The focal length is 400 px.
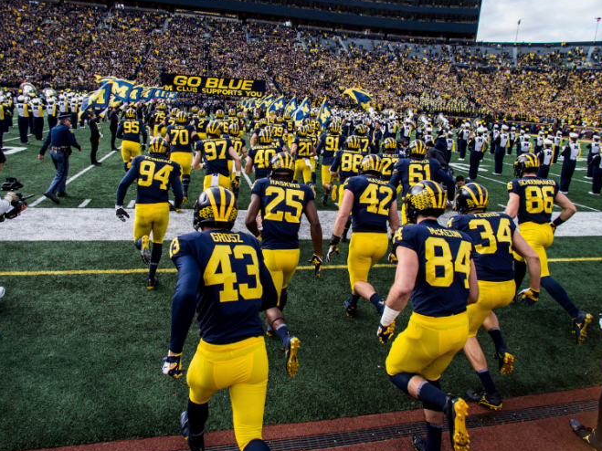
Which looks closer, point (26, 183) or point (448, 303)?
point (448, 303)

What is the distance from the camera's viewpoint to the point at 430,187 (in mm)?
3665

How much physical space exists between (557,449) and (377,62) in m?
62.0

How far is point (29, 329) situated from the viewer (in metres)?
5.46

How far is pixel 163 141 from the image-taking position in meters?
7.04

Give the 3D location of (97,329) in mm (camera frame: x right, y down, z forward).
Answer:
(-2669, 1350, 5519)

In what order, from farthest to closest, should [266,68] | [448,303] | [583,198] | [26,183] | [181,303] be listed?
[266,68]
[583,198]
[26,183]
[448,303]
[181,303]

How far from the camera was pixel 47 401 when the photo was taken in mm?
4272

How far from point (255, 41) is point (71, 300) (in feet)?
191

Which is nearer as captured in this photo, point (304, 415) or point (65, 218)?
point (304, 415)

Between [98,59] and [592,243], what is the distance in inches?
2078

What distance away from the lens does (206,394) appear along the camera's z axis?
3.29 metres

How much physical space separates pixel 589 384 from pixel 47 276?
7.96 m

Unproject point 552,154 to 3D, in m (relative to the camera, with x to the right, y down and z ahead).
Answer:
(11.53, -3.27, 17.75)

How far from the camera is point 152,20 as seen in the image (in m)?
56.8

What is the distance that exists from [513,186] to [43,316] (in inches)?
270

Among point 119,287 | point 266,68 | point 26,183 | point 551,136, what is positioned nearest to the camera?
point 119,287

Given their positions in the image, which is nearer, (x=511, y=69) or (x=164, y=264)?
(x=164, y=264)

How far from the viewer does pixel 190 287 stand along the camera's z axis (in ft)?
9.58

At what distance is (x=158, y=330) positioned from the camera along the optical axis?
18.3 ft

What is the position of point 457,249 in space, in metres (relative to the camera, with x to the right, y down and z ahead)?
(1.35, 0.20, 3.42)

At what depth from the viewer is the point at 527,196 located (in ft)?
18.6

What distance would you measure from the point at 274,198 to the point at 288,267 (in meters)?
0.90
